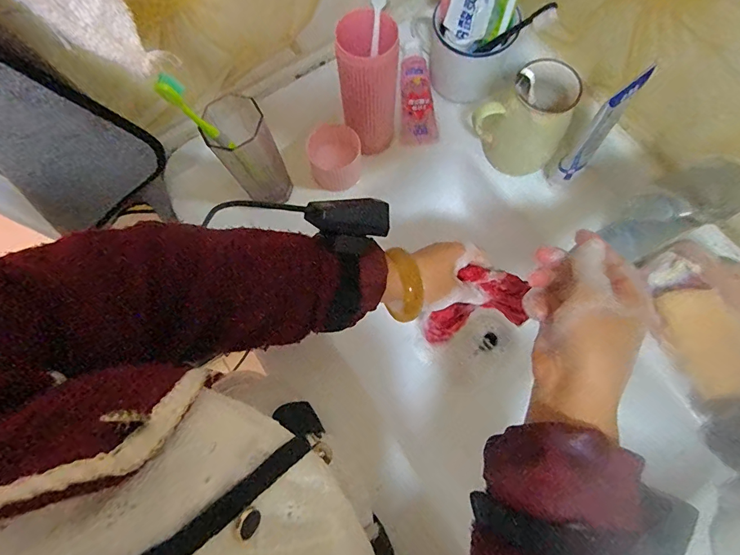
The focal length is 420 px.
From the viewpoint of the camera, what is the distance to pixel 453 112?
0.526m

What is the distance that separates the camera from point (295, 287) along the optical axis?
338 mm

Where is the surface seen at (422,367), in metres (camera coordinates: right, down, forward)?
(0.070, 0.121, 0.559)

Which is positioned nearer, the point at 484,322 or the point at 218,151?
the point at 218,151

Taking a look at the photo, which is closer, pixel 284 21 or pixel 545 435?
pixel 545 435

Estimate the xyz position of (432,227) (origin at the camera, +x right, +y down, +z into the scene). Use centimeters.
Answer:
(8.6, -6.9, 57.6)

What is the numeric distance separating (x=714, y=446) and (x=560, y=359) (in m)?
0.292

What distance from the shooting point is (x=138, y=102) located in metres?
0.444

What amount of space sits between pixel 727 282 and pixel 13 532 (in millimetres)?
566

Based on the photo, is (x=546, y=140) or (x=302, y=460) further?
(x=546, y=140)

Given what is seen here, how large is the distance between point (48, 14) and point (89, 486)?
256 mm

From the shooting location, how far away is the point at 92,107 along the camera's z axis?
328 millimetres

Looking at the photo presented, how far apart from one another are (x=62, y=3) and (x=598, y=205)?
521 mm

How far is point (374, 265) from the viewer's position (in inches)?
14.37

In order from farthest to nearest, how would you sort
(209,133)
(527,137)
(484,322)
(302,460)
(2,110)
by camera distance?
(484,322), (527,137), (209,133), (2,110), (302,460)

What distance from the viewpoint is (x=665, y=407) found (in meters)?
0.448

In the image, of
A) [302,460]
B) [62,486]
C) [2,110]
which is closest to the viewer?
[62,486]

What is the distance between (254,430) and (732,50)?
0.478 metres

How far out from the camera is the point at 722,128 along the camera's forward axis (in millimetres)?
380

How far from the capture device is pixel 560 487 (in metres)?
0.239

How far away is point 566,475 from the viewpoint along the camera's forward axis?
241mm

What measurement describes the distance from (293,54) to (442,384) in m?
0.459

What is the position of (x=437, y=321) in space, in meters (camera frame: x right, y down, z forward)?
(0.085, 0.055, 0.523)
